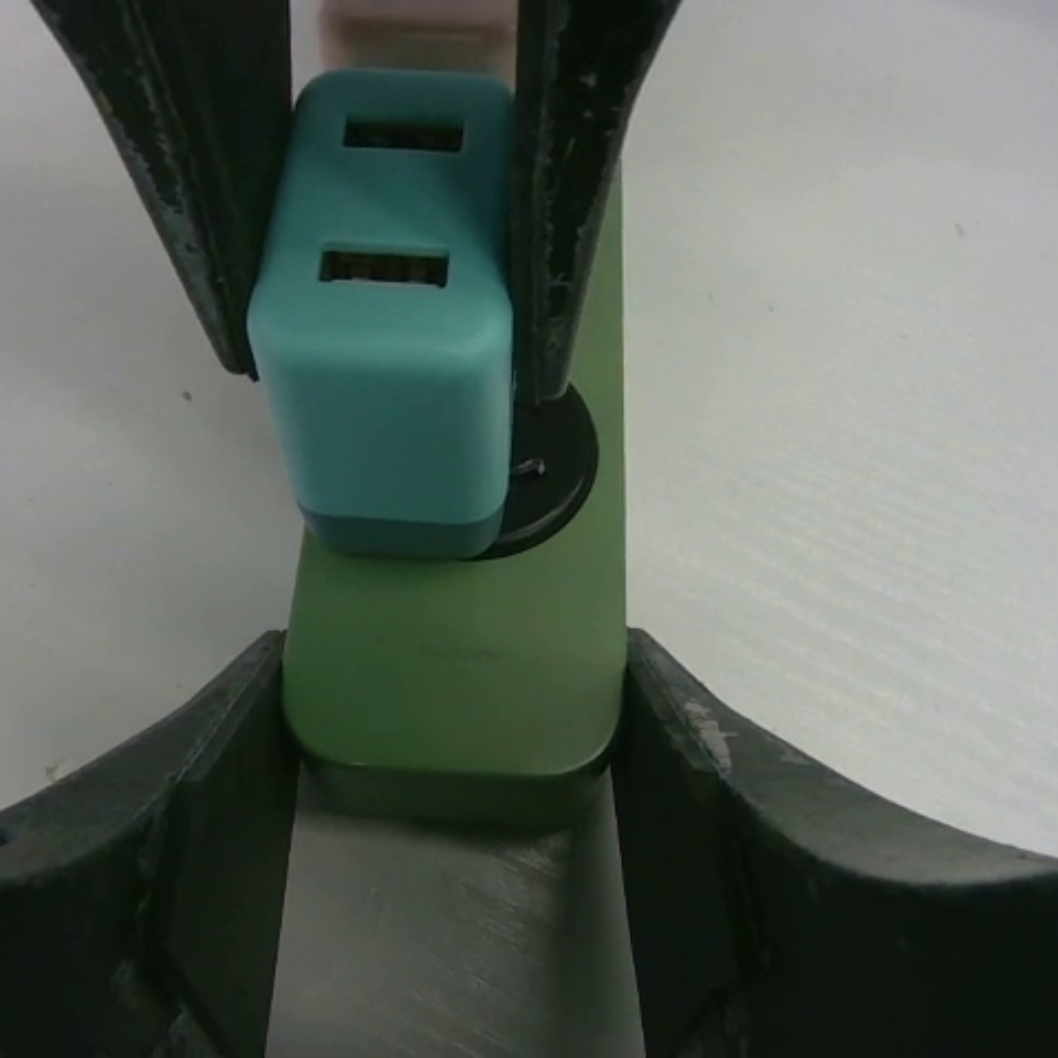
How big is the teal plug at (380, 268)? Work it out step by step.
Real span ≈ 5.7 cm
Opposite edges: (380, 71), (380, 554)
Apparent span = 554 - 71 = 483 px
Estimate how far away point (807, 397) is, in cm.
18.1
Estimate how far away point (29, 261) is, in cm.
19.1
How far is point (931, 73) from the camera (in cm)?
22.3
